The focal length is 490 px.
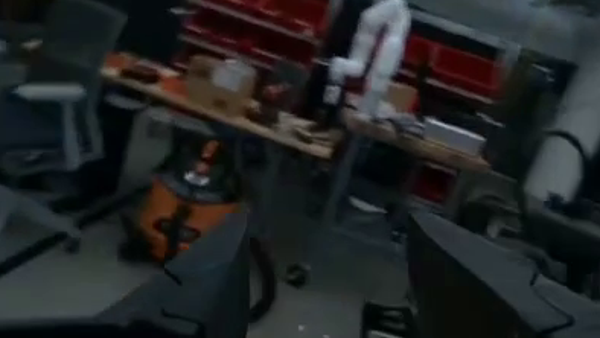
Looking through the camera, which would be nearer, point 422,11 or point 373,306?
point 373,306

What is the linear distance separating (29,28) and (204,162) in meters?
1.692

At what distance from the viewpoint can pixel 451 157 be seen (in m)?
2.406

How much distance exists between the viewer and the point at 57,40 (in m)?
2.220

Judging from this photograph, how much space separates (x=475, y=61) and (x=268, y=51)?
167.2 cm

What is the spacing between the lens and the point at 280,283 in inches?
100.50

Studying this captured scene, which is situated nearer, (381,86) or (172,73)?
(381,86)

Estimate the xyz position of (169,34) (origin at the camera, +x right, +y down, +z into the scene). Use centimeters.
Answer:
(-102.2, -106.0, 383.6)

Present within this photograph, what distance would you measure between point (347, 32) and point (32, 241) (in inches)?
106.47

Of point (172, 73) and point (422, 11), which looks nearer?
point (172, 73)

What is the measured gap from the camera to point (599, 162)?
457.6 cm

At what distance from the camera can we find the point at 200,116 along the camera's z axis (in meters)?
2.617

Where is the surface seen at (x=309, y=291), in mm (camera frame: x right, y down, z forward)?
(51, 633, 2585)

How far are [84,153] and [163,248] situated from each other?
543 millimetres

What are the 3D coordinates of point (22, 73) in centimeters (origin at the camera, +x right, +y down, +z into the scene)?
(-135.6, -46.6, 238.2)

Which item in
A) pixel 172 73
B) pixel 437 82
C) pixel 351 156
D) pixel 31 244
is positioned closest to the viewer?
pixel 31 244

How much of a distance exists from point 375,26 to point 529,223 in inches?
83.28

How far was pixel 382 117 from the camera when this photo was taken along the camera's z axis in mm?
2477

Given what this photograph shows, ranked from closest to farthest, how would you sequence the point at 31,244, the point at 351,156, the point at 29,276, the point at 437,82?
the point at 29,276 < the point at 31,244 < the point at 351,156 < the point at 437,82

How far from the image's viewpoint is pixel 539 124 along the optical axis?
4395mm

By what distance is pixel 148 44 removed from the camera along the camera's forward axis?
3832 millimetres

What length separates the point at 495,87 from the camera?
3939mm

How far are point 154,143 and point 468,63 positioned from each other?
2.541 m
